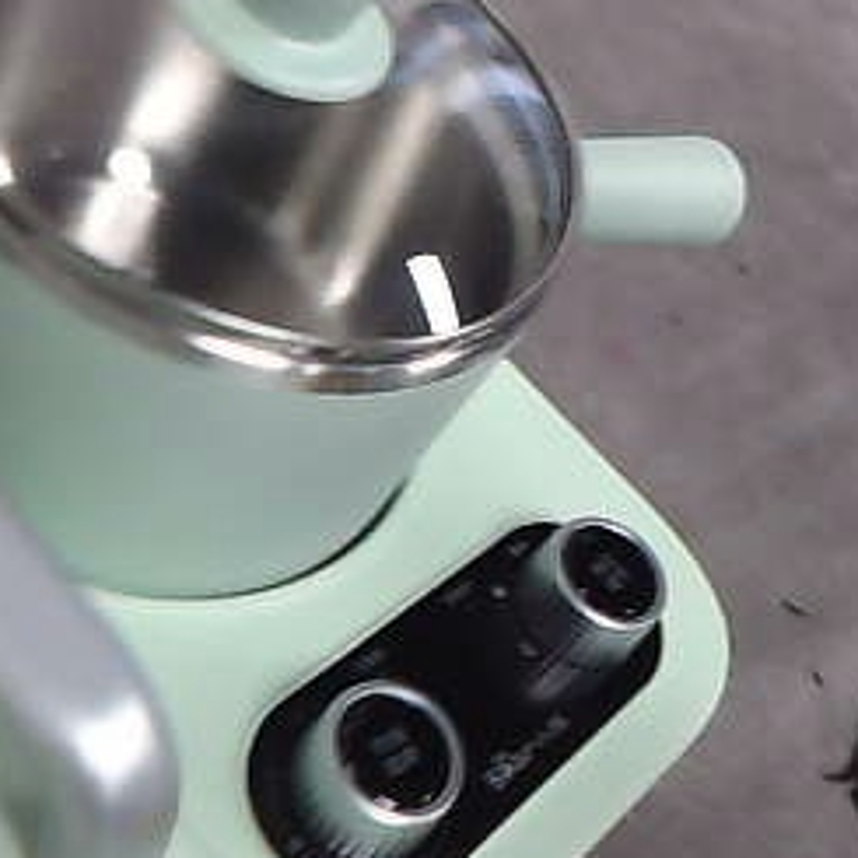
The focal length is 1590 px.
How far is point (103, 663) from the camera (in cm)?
26.2
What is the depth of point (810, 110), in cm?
72.0
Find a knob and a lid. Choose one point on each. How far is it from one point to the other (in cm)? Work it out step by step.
Knob: at (383, 758), depth ≈ 33.3 cm
Lid: at (204, 92), depth ≈ 33.4 cm
Offset across the image ≈ 14.5 cm
Depth offset = 33.4 − 33.3 = 0.1 cm
Total distance = √(offset across the image² + depth offset²) = √(14.5² + 0.1²) = 14.5 cm
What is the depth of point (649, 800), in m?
0.447
